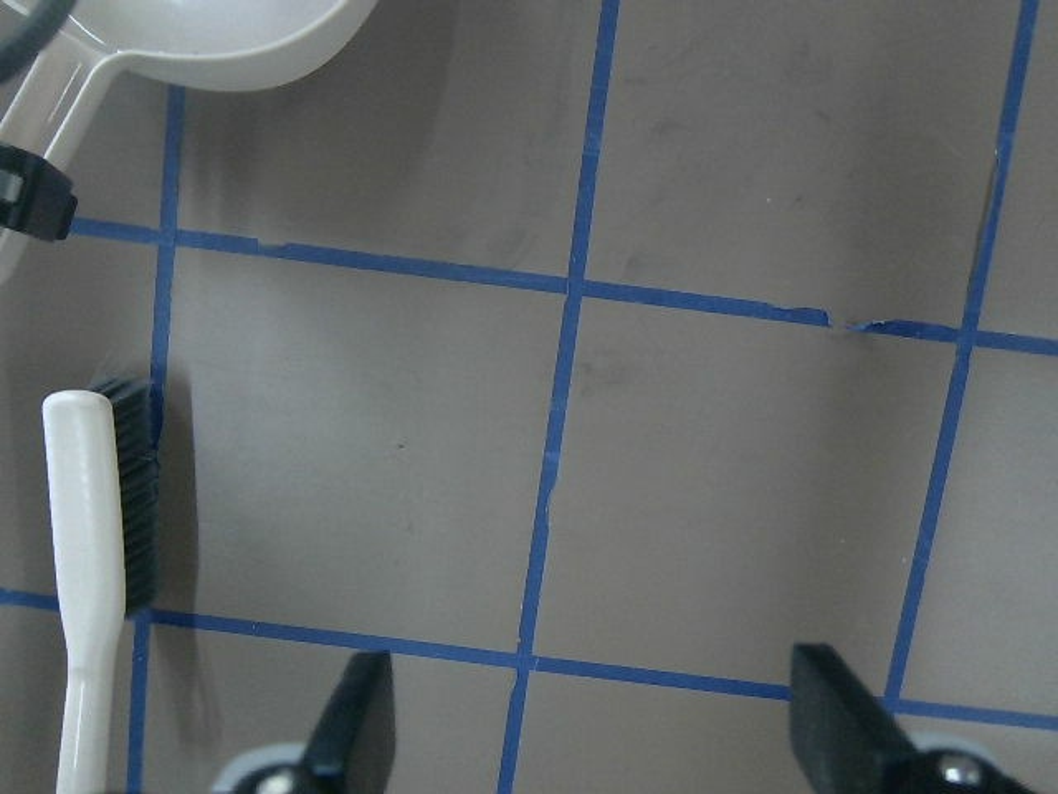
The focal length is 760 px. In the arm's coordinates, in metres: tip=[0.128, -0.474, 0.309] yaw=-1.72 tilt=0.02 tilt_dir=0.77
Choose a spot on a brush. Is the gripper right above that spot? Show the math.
Brush: at (96, 429)
Spot straight below the gripper: (561, 450)
Gap right in the picture ≈ -0.252 m
Gap up in the picture ≈ 0.025 m
Picture right, in the arm's axes = (cos(yaw), sin(yaw)) = (cos(-1.72), sin(-1.72)) = (-0.149, -0.989)
Picture up, in the arm's axes = (-sin(yaw), cos(yaw)) = (0.989, -0.149)
Move = gap right × picture right + gap up × picture up = -0.252 × (-0.149, -0.989) + 0.025 × (0.989, -0.149) = (0.062, 0.246) m
New position = tip + move = (0.128, -0.474) + (0.062, 0.246) = (0.190, -0.228) m
Distance to move = √(0.062² + 0.246²) = 0.254 m
Lined up (within 0.02 m)? 0.254 ≥ 0.02, so no
